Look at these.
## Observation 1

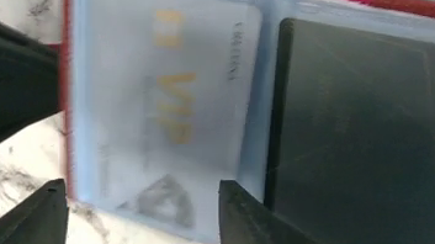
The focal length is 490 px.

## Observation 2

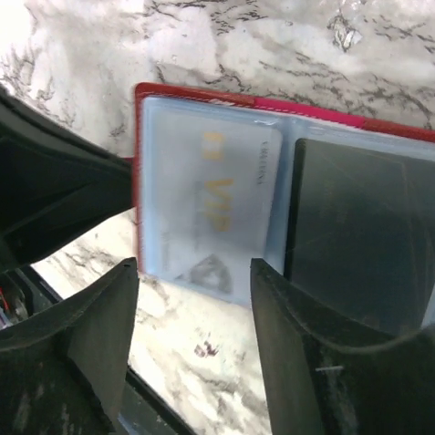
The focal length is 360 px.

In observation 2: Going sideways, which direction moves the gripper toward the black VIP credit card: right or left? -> right
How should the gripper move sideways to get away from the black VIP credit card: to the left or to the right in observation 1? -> left
